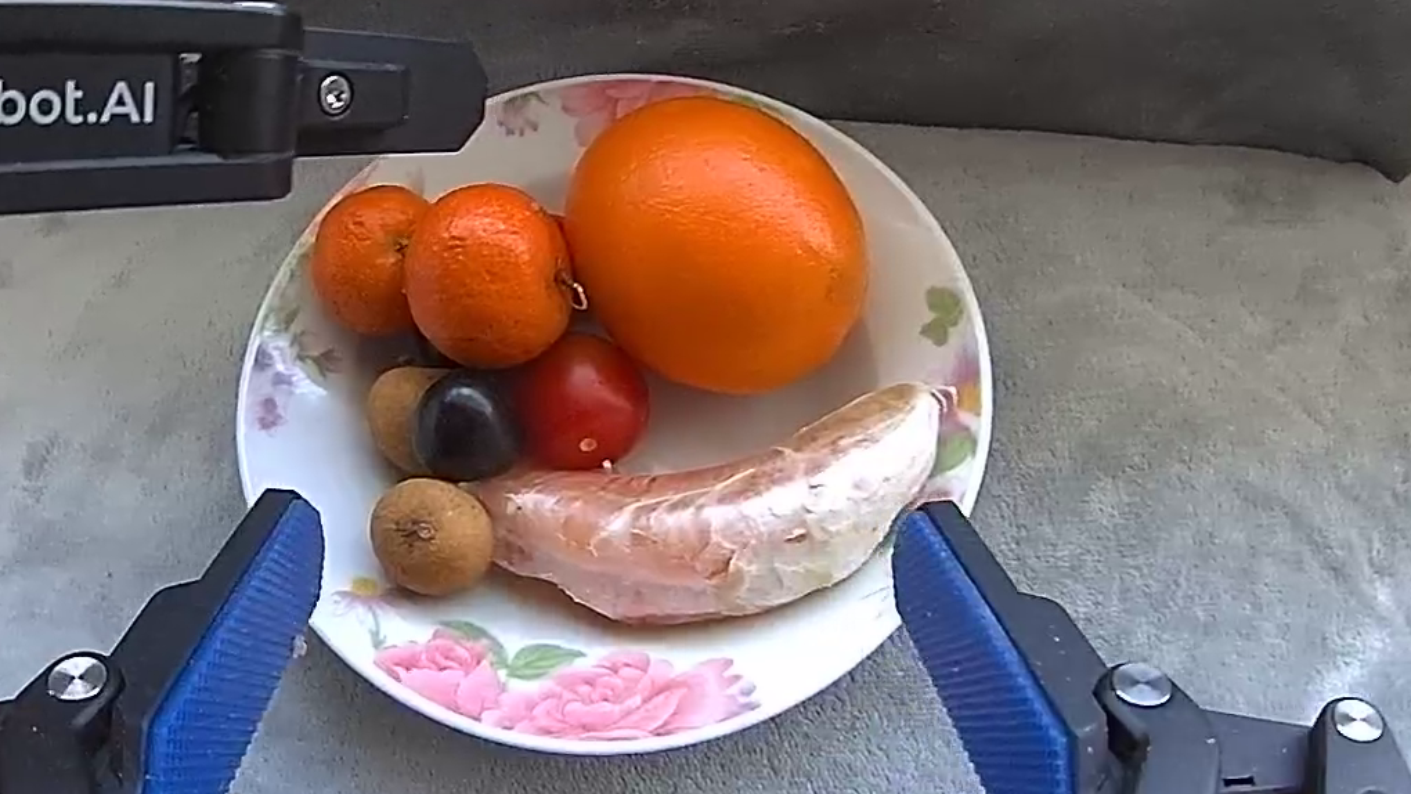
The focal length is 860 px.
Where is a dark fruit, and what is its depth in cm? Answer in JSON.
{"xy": [461, 428], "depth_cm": 18.1}
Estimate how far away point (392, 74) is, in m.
0.126
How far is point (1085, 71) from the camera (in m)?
0.236
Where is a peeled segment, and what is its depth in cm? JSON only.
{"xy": [731, 540], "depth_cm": 15.9}
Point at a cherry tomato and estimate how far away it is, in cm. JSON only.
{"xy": [584, 396], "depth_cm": 19.2}
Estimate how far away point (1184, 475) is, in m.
0.190
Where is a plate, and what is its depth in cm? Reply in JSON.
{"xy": [508, 664], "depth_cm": 16.7}
